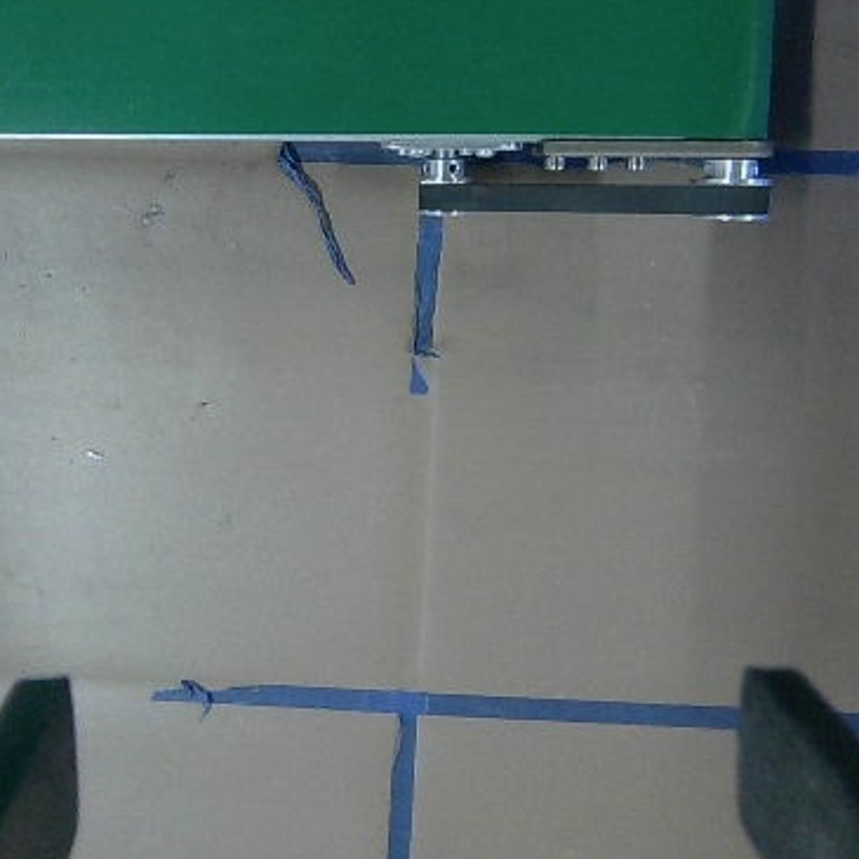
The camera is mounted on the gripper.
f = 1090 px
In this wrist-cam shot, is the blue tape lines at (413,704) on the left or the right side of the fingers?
Right.
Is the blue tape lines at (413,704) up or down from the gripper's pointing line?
Down.
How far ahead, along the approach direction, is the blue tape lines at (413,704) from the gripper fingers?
30.5 cm.
